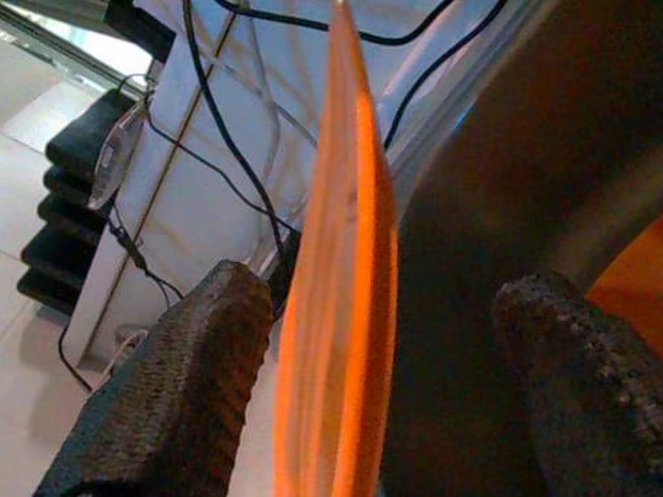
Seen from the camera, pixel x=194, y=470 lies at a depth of 7 centimetres.
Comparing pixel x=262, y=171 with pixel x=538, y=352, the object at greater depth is pixel x=262, y=171.
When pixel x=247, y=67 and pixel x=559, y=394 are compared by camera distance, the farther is pixel x=247, y=67.
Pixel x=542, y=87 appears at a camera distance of 41 centimetres.
